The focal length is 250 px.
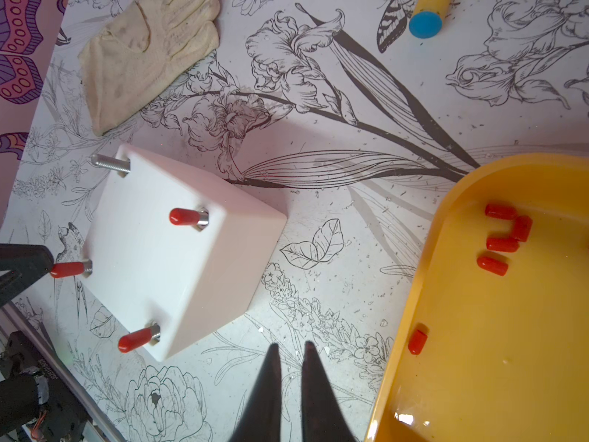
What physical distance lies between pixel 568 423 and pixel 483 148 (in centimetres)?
18.9

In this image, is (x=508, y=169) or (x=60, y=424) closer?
(x=508, y=169)

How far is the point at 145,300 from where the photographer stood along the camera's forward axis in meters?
0.167

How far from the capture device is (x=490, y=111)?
7.92 inches

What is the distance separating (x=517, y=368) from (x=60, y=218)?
570 mm

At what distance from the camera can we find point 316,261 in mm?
242

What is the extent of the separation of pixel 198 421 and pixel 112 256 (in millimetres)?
211

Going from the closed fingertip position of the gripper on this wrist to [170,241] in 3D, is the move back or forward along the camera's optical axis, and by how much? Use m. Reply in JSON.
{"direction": "forward", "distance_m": 0.066}

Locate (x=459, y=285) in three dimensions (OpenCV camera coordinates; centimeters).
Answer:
(13.0, 4.7, 20.1)

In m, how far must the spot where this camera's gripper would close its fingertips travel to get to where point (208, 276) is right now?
0.092

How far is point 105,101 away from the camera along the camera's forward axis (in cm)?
34.3

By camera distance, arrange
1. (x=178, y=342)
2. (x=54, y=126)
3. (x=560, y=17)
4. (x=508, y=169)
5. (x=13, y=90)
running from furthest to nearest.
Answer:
(x=13, y=90) > (x=54, y=126) > (x=560, y=17) > (x=178, y=342) > (x=508, y=169)

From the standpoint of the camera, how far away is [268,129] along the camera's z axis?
26.5 cm

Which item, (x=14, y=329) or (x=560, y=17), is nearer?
(x=560, y=17)

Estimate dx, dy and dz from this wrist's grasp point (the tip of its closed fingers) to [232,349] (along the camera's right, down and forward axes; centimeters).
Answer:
(-6.6, 8.0, 17.3)

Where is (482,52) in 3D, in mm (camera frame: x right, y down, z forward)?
(153, -128, 204)

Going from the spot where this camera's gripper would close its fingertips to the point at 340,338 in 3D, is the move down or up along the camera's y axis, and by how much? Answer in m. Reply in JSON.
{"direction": "down", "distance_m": 0.052}

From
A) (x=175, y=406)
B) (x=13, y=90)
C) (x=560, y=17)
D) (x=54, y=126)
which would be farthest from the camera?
(x=13, y=90)

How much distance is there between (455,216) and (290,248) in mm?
145

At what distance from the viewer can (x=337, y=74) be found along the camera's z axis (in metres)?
0.243

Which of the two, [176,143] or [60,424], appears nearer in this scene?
[176,143]

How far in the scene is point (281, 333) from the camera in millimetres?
251

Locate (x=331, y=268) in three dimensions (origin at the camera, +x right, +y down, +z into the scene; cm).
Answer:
(3.5, 4.2, 23.7)

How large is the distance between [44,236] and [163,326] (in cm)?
39.3

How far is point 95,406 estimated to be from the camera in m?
0.336

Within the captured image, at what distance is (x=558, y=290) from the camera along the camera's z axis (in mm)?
181

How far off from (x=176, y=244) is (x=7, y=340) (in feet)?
1.566
